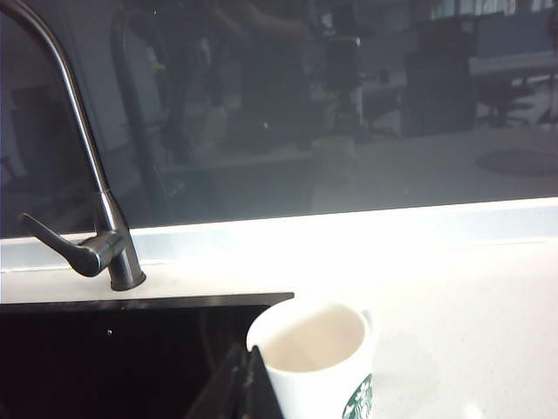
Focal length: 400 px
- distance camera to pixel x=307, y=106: 518 millimeters
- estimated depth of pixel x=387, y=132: 514 millimeters
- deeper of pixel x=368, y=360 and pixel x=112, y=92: pixel x=112, y=92
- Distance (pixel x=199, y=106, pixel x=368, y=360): 405 millimeters
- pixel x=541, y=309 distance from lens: 399 millimeters
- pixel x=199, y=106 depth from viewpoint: 541 millimeters
